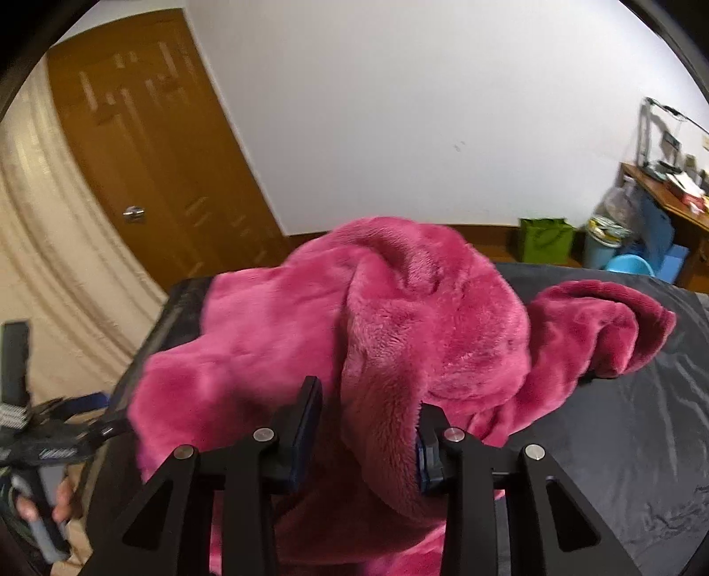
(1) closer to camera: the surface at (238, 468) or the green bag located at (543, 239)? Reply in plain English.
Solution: That's the surface at (238, 468).
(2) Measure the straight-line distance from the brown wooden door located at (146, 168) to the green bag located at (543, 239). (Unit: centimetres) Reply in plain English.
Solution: 177.5 cm or so.
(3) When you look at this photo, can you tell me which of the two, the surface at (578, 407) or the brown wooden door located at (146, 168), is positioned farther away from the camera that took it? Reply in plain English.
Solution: That's the brown wooden door located at (146, 168).
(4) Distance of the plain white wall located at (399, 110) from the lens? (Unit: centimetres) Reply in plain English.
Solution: Somewhere near 95.2 cm.
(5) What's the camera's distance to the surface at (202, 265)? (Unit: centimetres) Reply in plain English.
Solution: Its depth is about 113.9 cm.
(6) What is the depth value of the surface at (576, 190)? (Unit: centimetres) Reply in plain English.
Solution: Around 90.4 cm.
